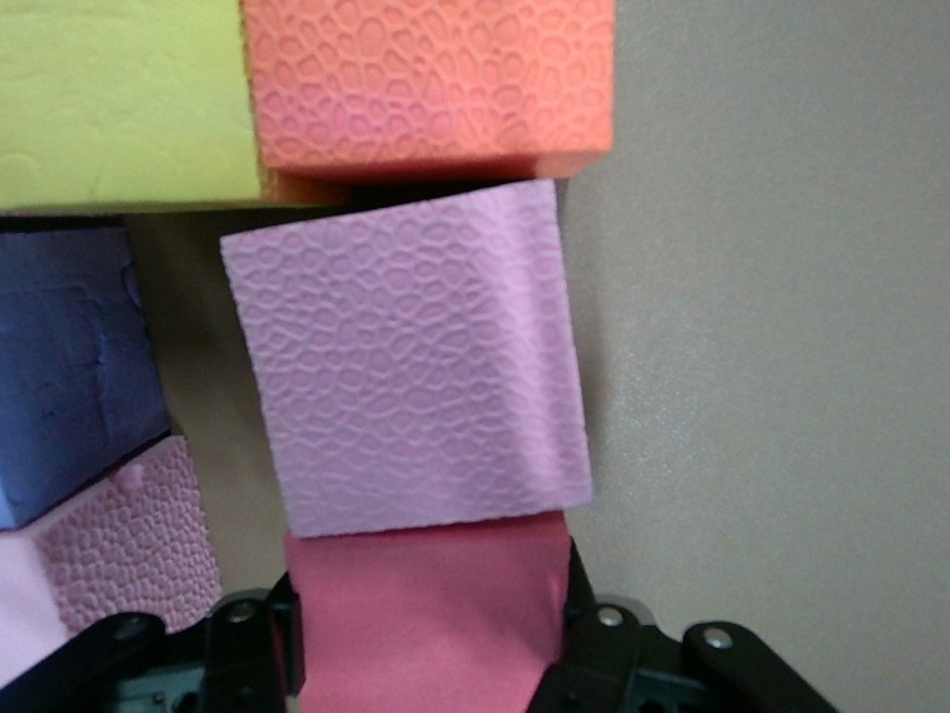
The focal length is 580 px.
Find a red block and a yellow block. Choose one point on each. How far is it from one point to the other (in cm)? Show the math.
Red block: pixel (423, 615), depth ≈ 12.3 cm
Yellow block: pixel (120, 97), depth ≈ 9.9 cm
Difference in the image plane ≈ 11.2 cm
Depth difference = 12.3 − 9.9 = 2.4 cm
Total distance = √(difference in the image plane² + depth difference²) = √(11.2² + 2.4²) = 11.5 cm
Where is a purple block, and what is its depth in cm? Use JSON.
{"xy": [413, 364], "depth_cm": 10.3}
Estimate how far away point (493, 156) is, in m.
0.096
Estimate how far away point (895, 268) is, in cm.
15.5
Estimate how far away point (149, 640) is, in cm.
10.3
